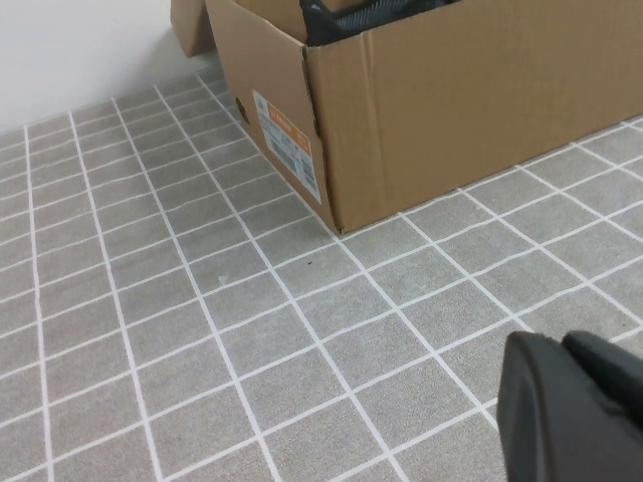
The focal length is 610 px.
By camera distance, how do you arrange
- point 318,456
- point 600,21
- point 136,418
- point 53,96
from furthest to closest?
point 53,96 → point 600,21 → point 136,418 → point 318,456

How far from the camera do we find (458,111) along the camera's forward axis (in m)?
0.387

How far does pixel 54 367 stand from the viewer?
353 mm

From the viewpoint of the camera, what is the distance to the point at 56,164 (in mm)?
575

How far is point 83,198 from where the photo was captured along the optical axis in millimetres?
510

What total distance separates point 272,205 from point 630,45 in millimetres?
269

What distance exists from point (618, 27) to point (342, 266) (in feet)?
0.789

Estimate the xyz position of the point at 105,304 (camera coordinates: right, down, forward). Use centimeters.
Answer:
(-13.5, 3.2, 39.1)

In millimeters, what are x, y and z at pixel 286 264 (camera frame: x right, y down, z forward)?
(-20, 7, 391)

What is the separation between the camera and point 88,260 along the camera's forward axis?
1.424 ft

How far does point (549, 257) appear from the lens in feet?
1.161

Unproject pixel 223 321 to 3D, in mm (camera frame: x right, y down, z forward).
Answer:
(-56, 40, 358)

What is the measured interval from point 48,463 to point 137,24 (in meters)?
0.524

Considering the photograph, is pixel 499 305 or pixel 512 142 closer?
pixel 499 305

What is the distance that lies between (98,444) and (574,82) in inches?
14.43

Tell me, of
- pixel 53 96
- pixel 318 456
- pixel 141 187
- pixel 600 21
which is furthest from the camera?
pixel 53 96

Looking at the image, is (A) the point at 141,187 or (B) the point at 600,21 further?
(A) the point at 141,187

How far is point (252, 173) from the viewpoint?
1.628 ft

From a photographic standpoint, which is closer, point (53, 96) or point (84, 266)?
point (84, 266)

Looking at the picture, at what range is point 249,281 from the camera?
0.384 m

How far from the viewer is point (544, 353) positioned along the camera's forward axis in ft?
0.326

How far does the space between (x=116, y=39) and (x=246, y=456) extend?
21.62 inches

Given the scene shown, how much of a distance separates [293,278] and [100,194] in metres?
0.223
